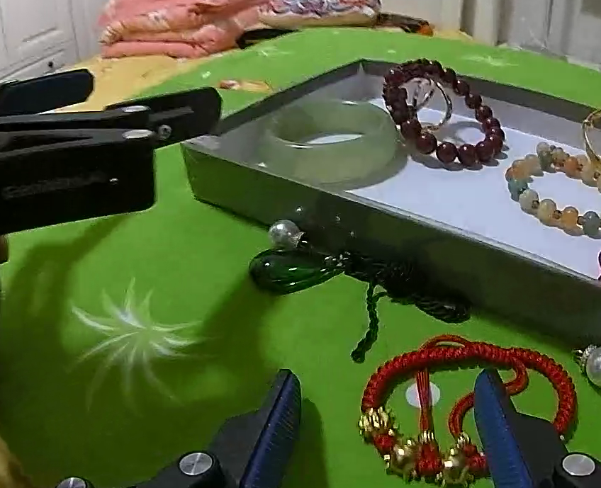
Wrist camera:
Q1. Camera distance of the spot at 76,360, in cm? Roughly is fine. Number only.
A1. 15

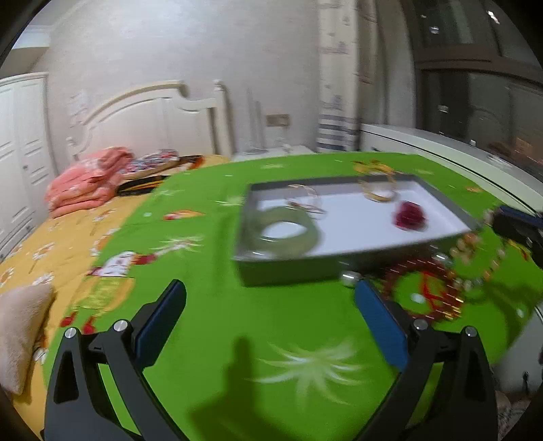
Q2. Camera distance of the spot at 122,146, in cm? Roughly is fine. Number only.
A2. 128

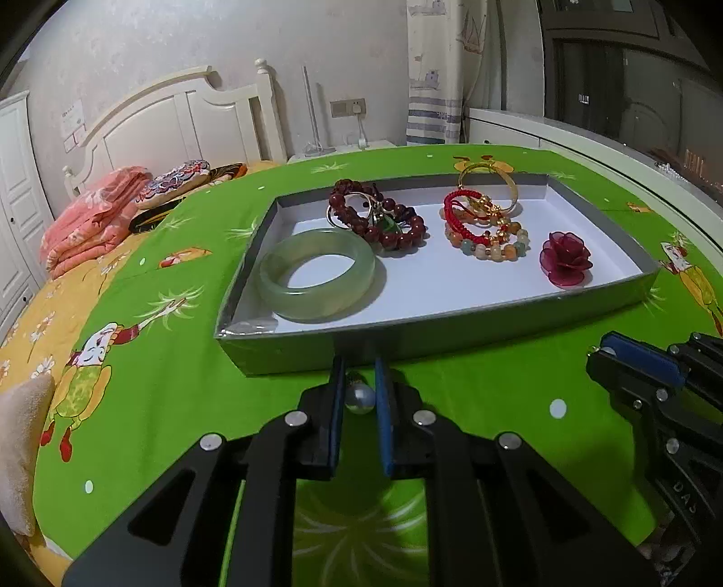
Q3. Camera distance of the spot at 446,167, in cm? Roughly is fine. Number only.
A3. 36

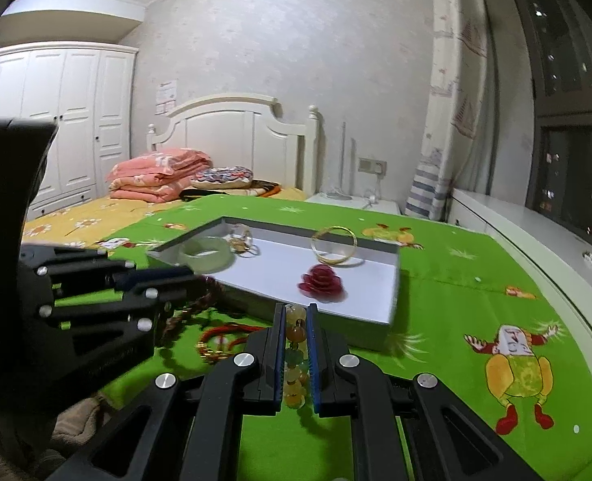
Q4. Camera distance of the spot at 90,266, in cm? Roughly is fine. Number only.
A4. 12

